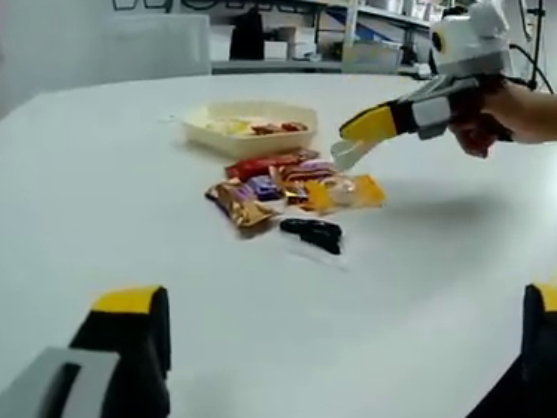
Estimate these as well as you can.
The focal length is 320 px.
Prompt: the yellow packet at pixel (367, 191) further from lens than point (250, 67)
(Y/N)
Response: N.

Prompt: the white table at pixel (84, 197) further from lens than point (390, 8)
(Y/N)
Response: N.

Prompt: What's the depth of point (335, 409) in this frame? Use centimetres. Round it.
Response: 13 centimetres.

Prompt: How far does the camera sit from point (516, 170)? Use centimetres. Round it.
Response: 38 centimetres.

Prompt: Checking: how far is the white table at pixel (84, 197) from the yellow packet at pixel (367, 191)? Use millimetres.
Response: 299 millimetres.

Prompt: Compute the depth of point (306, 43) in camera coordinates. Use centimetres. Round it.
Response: 239 centimetres.

